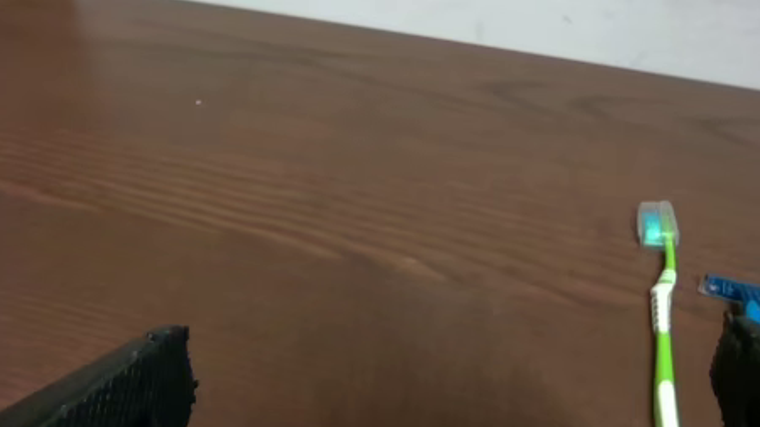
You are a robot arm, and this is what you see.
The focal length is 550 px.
To be level with the green toothbrush, the gripper must still advance 22.8 cm.
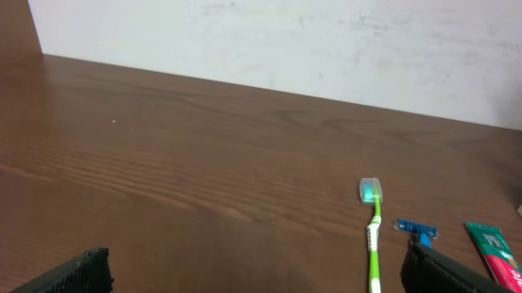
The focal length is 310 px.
To be level with the toothpaste tube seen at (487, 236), the gripper must still advance 17.5 cm.
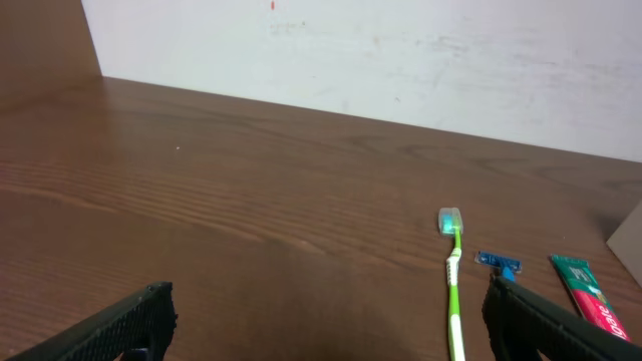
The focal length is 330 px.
To be level with the toothpaste tube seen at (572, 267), the gripper must still advance 18.0 cm.
